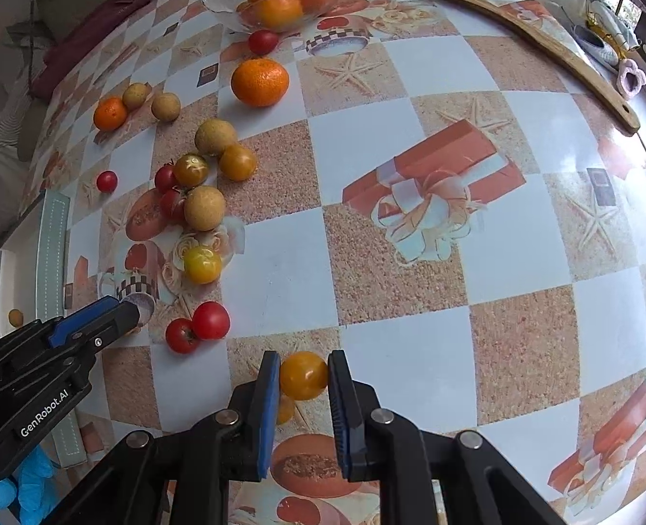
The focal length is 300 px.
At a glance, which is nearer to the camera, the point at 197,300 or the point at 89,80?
the point at 197,300

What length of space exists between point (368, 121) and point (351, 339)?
125 mm

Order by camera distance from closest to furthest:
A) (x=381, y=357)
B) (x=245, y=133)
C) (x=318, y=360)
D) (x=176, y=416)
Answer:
1. (x=318, y=360)
2. (x=381, y=357)
3. (x=176, y=416)
4. (x=245, y=133)

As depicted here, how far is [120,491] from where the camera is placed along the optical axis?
3.7cm

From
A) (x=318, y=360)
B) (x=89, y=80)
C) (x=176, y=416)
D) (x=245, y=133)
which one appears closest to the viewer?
(x=318, y=360)

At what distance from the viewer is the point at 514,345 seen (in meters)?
0.122

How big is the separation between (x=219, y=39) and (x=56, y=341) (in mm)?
297

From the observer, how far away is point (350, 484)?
0.410ft

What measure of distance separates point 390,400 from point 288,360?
0.058 m

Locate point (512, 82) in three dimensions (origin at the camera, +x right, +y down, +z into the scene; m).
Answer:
(0.131, -0.126, 0.144)

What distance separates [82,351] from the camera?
108 mm

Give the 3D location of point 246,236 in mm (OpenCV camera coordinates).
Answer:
(-44, -15, 167)

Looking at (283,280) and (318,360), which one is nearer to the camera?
(318,360)

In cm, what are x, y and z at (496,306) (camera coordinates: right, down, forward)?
(8.7, 2.0, 12.8)

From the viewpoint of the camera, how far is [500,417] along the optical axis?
11.6 centimetres

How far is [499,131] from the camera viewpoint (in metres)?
0.142

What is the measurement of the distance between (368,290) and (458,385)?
0.219 feet

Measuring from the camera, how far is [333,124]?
0.551ft

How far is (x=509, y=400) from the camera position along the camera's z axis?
0.382ft

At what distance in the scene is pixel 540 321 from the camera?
120 mm

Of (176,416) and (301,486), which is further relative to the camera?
(176,416)

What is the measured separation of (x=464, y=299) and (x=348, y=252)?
0.064m

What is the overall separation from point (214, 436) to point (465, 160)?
0.552ft
